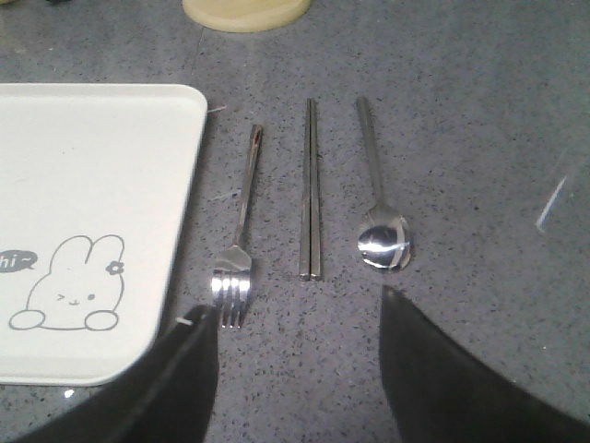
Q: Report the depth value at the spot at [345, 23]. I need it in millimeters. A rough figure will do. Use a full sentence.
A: The distance between the lens and the spot at [345, 23] is 498 millimetres.
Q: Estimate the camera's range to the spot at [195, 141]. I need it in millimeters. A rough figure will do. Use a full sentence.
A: The z-distance from the camera to the spot at [195, 141] is 367 millimetres.
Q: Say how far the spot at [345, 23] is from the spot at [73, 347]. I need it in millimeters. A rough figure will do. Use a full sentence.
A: The direct distance between the spot at [345, 23] and the spot at [73, 347] works out to 409 millimetres.
